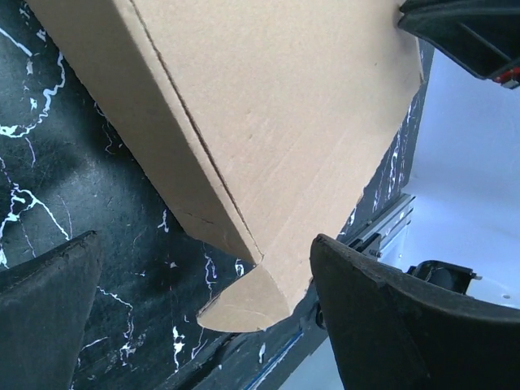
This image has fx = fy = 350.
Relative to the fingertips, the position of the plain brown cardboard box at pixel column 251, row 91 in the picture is higher.
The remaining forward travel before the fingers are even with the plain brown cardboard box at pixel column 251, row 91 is 5.9 centimetres.
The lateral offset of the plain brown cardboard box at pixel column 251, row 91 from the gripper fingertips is 2.1 centimetres right.
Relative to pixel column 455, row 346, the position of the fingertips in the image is higher.
